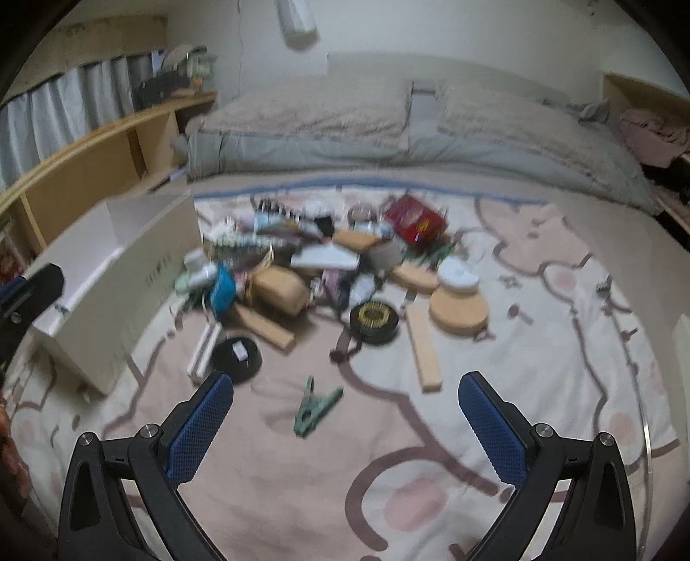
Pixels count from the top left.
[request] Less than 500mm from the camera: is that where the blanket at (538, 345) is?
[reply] Yep
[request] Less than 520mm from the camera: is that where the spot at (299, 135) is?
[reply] Nope
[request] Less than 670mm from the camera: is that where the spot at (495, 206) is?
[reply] Yep
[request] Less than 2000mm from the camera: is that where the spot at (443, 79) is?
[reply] Yep
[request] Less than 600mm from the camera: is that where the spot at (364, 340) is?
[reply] Yep
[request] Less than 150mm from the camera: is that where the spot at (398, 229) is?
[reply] Nope
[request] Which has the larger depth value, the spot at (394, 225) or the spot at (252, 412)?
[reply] The spot at (394, 225)
